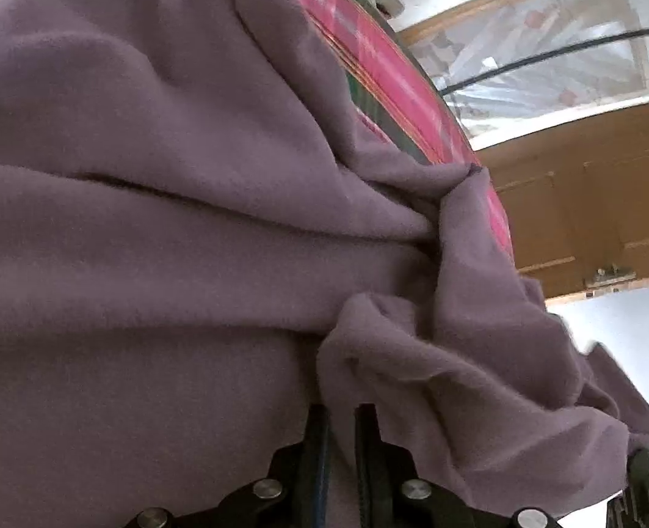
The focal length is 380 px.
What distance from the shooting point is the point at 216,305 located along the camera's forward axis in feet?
0.350

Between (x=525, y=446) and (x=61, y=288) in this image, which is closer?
(x=61, y=288)

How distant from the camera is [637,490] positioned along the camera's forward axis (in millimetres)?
135

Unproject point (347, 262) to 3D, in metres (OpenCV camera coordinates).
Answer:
(0.009, -0.001, 0.151)

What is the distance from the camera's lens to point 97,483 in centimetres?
6.9

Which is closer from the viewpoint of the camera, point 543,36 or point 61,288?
point 61,288

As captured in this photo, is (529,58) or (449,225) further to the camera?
(529,58)

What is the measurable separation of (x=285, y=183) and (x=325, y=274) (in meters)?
0.038

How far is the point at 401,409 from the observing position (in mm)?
120

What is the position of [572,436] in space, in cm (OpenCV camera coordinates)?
(9.1, 6.0, 10.5)

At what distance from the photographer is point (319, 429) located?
0.336 feet

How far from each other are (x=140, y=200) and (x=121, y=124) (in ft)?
0.073

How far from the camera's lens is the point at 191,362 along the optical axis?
0.100 meters

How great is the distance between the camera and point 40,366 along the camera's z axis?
6.9 cm

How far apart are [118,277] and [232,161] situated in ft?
0.162

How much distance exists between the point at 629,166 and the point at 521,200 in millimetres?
519

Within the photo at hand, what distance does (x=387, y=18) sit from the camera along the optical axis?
0.955 meters

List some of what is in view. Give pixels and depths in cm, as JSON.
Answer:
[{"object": "glazed door", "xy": [563, 51], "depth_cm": 124.4}]
